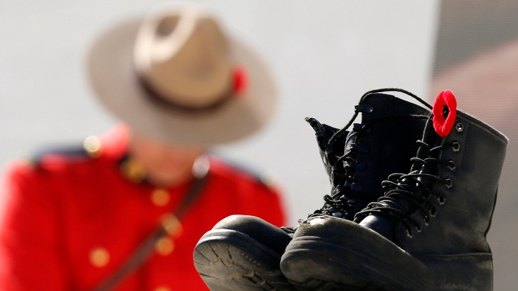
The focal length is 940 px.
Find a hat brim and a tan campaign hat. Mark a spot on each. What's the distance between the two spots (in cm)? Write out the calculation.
Hat brim: at (169, 119), depth ≈ 169.8 cm
Tan campaign hat: at (181, 78), depth ≈ 168.3 cm
Gap across the image ≈ 7.7 cm
Depth gap = 169.8 - 168.3 = 1.5 cm
Total distance = sqrt(gap across the image^2 + depth gap^2) = sqrt(7.7^2 + 1.5^2) = 7.8 cm
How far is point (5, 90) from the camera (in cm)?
222.5
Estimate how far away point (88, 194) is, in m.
1.690
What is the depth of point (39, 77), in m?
2.219
